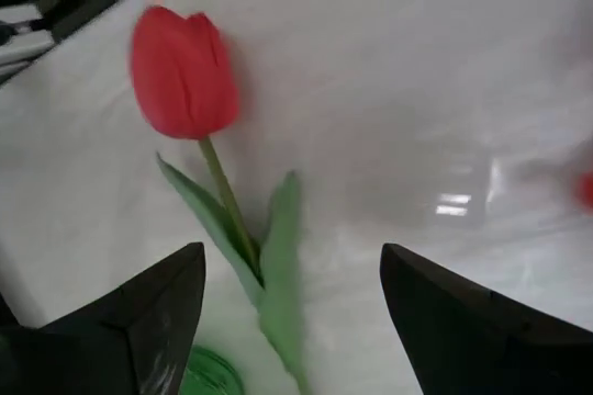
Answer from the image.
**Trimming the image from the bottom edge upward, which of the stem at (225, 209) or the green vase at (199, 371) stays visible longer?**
The stem

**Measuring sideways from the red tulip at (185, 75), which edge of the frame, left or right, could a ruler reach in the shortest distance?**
Left

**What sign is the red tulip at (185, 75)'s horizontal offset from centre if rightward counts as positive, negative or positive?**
Negative

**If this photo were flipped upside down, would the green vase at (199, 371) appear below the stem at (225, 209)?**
No

